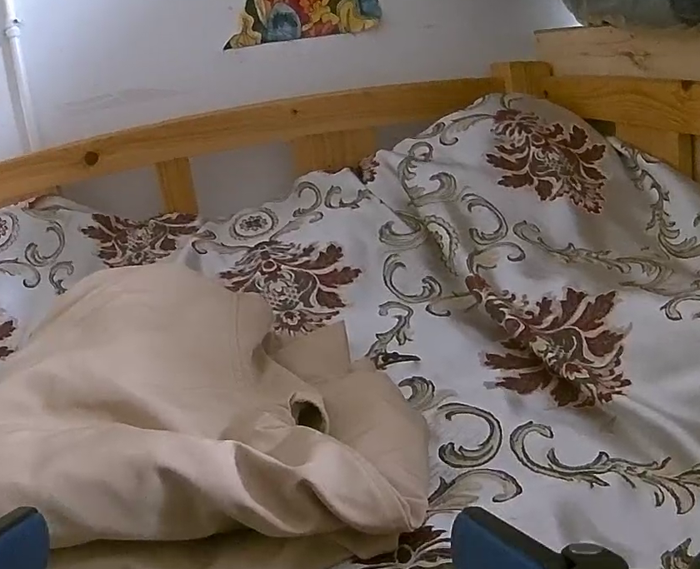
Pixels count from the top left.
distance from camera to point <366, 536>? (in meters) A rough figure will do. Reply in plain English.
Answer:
In this image, the depth of point <366, 536> is roughly 0.28 m.
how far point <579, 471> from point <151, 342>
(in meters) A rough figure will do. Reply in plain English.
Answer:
The actual distance between point <579, 471> and point <151, 342> is close to 0.28 m.
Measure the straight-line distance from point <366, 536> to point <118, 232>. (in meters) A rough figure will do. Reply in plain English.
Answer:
distance from point <366, 536> to point <118, 232> is roughly 0.64 m
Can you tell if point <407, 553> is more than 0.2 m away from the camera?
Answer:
yes
